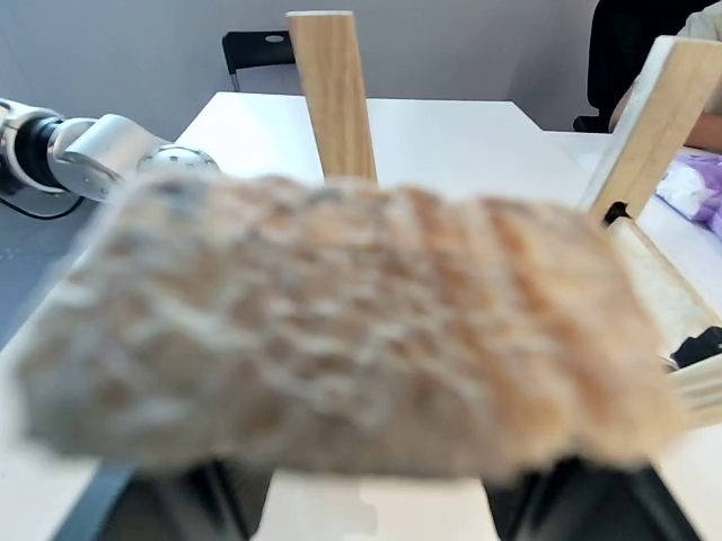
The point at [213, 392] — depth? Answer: 0.042 meters.
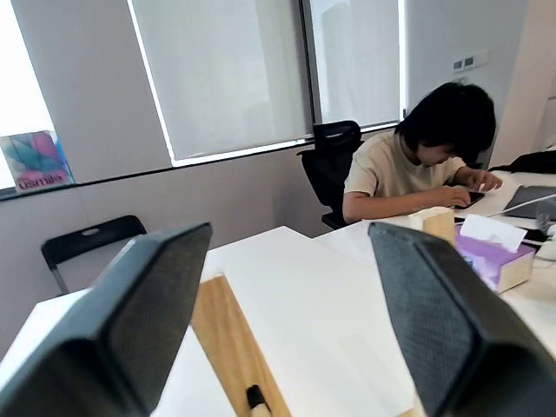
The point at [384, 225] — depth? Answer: 0.093 meters.
